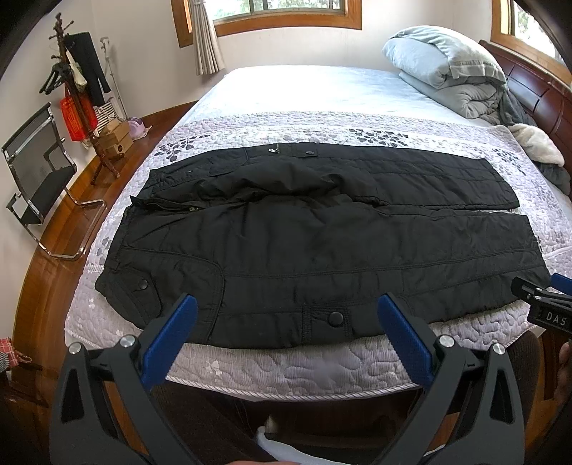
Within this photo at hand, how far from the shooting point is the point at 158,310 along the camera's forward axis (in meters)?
0.236

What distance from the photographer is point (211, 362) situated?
0.718ft

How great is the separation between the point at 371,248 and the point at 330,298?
0.297ft

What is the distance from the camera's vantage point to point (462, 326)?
0.208 m

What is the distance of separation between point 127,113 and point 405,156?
8.973 feet

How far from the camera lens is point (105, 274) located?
0.854ft

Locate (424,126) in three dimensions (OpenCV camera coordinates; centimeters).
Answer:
(47.4, -37.8, 57.9)

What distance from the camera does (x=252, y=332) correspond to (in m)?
0.222

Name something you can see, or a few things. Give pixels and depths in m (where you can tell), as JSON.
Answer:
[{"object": "quilted bedspread", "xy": [293, 365], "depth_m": 0.215}, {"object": "folded grey duvet", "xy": [450, 72]}, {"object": "coat stand", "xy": [75, 89]}, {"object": "chair", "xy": [39, 179]}]

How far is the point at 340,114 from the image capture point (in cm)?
63.0

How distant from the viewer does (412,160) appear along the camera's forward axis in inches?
15.74

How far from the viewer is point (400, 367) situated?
8.00 inches

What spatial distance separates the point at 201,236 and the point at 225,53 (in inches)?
78.19

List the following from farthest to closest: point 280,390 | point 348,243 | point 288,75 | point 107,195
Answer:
1. point 107,195
2. point 288,75
3. point 348,243
4. point 280,390

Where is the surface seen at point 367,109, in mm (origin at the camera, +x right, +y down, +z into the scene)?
(295, -464, 671)

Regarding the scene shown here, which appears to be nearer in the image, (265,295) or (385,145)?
(265,295)

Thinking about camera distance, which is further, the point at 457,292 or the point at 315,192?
the point at 315,192

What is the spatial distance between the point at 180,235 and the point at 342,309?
24.0cm
